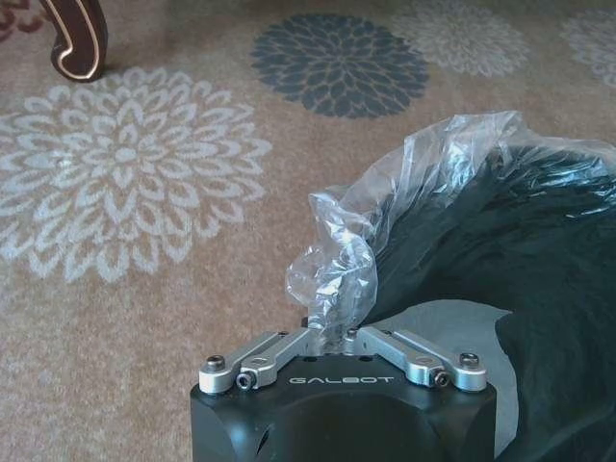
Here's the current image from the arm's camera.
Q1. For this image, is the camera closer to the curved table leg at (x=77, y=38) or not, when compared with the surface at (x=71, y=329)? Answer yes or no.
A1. no

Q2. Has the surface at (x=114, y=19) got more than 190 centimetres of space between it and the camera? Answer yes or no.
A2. no

